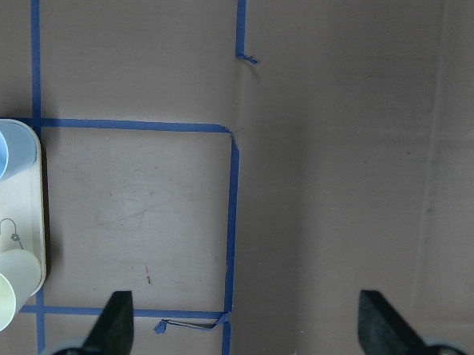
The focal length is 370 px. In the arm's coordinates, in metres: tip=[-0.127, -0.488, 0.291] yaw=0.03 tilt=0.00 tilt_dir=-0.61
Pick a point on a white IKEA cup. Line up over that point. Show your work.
White IKEA cup: at (1, 302)
Spot straight below the gripper: (230, 185)
Gap right in the picture ≈ -0.276 m
Gap up in the picture ≈ -0.136 m
Picture right, in the arm's axes = (cos(yaw), sin(yaw)) = (cos(0.03), sin(0.03)) = (1.000, 0.030)
Picture up, in the arm's axes = (-sin(yaw), cos(yaw)) = (-0.030, 1.000)
Move = gap right × picture right + gap up × picture up = -0.276 × (1.000, 0.030) + (-0.136) × (-0.030, 1.000) = (-0.272, -0.144) m
New position = tip + move = (-0.127, -0.488) + (-0.272, -0.144) = (-0.399, -0.632) m
Distance to move = √((-0.272)² + (-0.144)²) = 0.308 m
Already lined up (within 0.02 m)? 0.308 ≥ 0.02, so no
